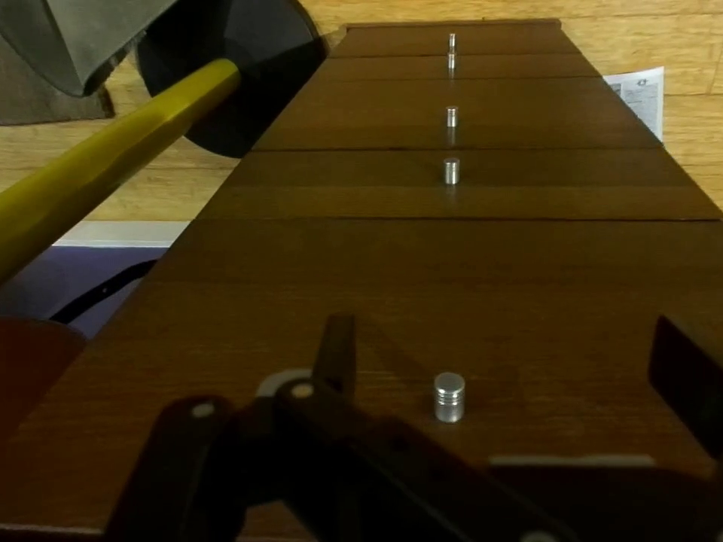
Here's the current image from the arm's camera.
Tell me how far into the scene the surface at <470, 351> sits, measured from the camera. Use cm. Round it.
Answer: 25 cm
How much distance separates the camera from the surface at <324, 283>, in cm? Round it.
Answer: 31 cm
Between the surface at <261, 271> and the surface at <58, 263>, which is at greater depth?
Answer: the surface at <58, 263>
Does the surface at <569, 184> fall at a range of less than 70 cm from the camera? Return a boolean.
Answer: true
Estimate the camera's range to the surface at <123, 181>. Use cm. Round it.
Answer: 70 cm
